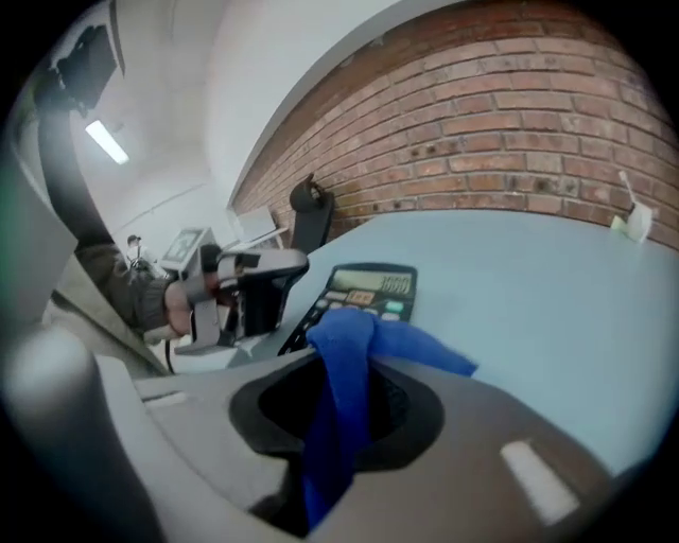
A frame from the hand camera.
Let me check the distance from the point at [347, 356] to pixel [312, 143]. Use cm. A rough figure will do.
Just about 99 cm.

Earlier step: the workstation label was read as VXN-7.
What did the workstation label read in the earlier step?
VXN-7

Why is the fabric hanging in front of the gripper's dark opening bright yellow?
The fabric there is not yellow; it is blue.

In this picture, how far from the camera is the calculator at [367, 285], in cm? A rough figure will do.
Estimated at 18 cm.

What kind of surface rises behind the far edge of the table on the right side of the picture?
It is a wall of reddish brick.

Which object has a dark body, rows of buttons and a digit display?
A calculator

